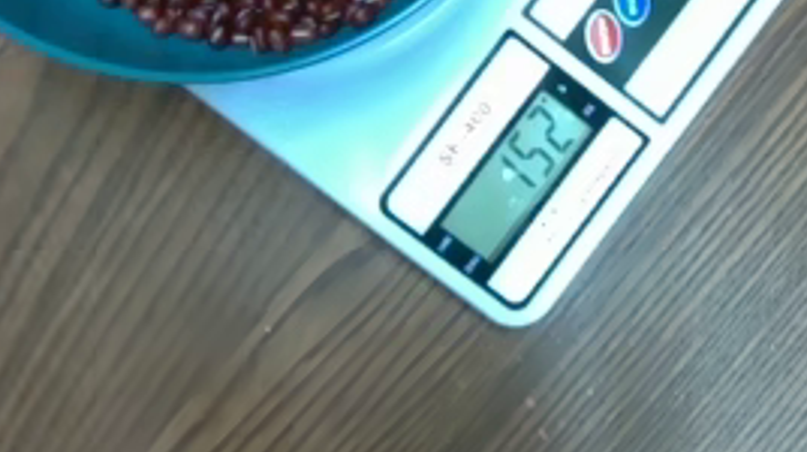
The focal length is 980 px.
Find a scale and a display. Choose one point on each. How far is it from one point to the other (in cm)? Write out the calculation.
Scale: pixel (486, 134), depth ≈ 29.9 cm
Display: pixel (546, 140), depth ≈ 30.1 cm
Difference across the image ≈ 1.9 cm
Depth difference = 30.1 − 29.9 = 0.2 cm
Total distance = √(difference across the image² + depth difference²) = √(1.9² + 0.2²) = 1.9 cm
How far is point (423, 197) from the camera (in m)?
0.30
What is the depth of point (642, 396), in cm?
31.6
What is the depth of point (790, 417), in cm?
31.6
